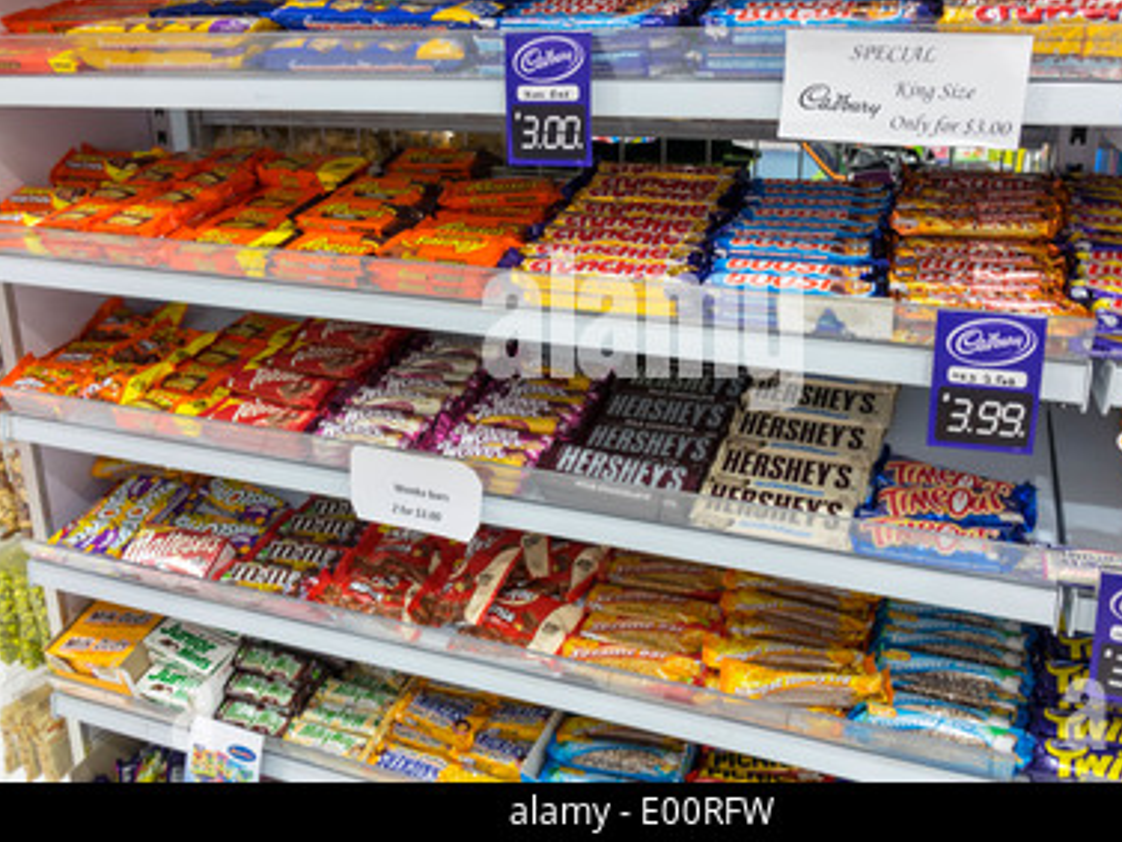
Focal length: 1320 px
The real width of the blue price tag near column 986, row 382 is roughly 0.081 m.
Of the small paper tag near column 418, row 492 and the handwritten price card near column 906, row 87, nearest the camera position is the handwritten price card.
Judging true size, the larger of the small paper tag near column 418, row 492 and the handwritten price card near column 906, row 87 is the handwritten price card.
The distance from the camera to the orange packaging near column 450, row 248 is 1.206 m.
